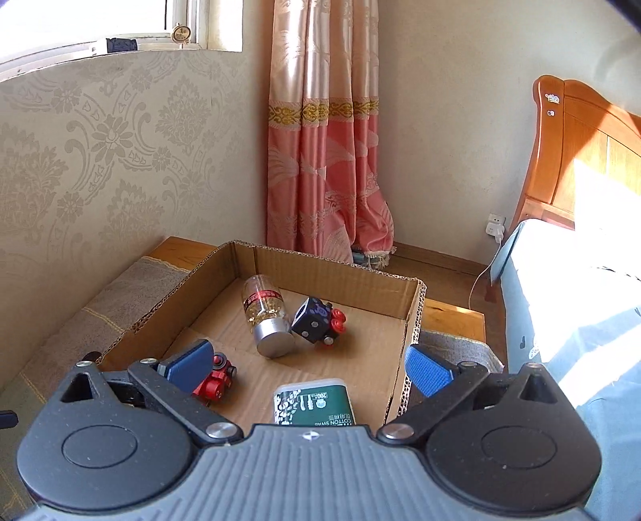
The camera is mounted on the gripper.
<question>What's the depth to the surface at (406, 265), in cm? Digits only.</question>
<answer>142.4</answer>
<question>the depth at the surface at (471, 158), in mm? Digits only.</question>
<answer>1102</answer>
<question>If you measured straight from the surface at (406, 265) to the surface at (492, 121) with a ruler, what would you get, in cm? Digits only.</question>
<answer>81.3</answer>
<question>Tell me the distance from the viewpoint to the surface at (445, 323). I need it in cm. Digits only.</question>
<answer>37.5</answer>
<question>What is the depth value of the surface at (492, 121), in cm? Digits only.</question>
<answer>97.0</answer>
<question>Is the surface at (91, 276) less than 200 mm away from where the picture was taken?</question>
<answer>No</answer>
